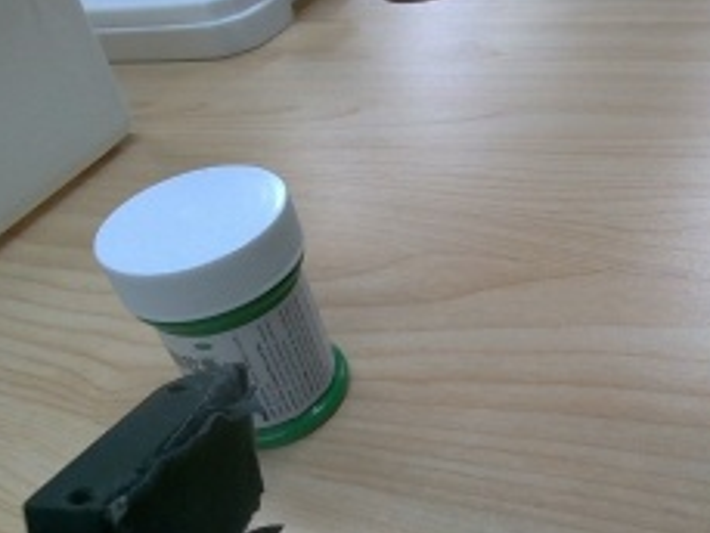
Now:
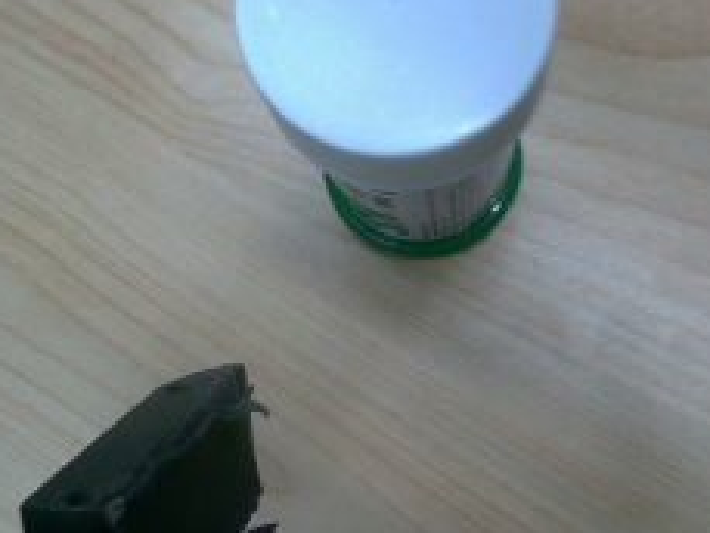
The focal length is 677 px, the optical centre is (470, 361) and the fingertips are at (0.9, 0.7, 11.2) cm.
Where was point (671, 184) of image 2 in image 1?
[465, 362]
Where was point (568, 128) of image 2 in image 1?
[383, 348]
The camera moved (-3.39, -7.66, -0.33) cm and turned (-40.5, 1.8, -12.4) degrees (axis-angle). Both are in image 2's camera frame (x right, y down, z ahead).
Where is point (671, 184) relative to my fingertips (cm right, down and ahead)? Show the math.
In image 1: (465, 362)
Lens distortion: small
Corrected for the turn = (465, 362) rotated by (40.5, -1.8, 12.4) degrees = (503, -215)
Parallax in y = -215 - 184 = -399 px
Pixels from centre = -215 - 361 = -576 px
Depth = (focal length × move down - pixels from centre × move ahead) / parallax = (677 × (-7.66) - (-576) × (-0.33)) / (-399) = (-5185.82 - 190.08) / (-399) = -5375.9 / (-399) = 13.5 cm
Right of the camera = (x - centre x) × depth / focal length = (671 - 470) × 13.5 / 677 = 4.0 cm
Down from the camera = (y - centre y) × depth / focal length = (184 - 361) × 13.5 / 677 = -3.5 cm
Offset = (right, down, depth) - fingertips = (4.0, -3.5, 13.5) - (0.9, 0.7, 11.2) = (3.1, -4.2, 2.3) cm
Between the fingers? no
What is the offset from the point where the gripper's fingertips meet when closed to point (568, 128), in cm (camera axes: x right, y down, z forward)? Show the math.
In image 1: (383, 348)
Lens distortion: small
Corrected for the turn = (383, 348) rotated by (40.5, -1.8, 12.4) degrees = (399, -270)
Parallax in y = -270 - 128 = -398 px
Pixels from centre = -270 - 361 = -631 px
Depth = (focal length × move down - pixels from centre × move ahead) / parallax = (677 × (-7.66) - (-631) × (-0.33)) / (-398) = (-5185.82 - 208.23) / (-398) = -5394.05 / (-398) = 13.6 cm
Right of the camera = (x - centre x) × depth / focal length = (568 - 470) × 13.6 / 677 = 2.0 cm
Down from the camera = (y - centre y) × depth / focal length = (128 - 361) × 13.6 / 677 = -4.7 cm
Offset = (right, down, depth) - fingertips = (2.0, -4.7, 13.6) - (0.9, 0.7, 11.2) = (1.1, -5.4, 2.4) cm
Between the fingers? no
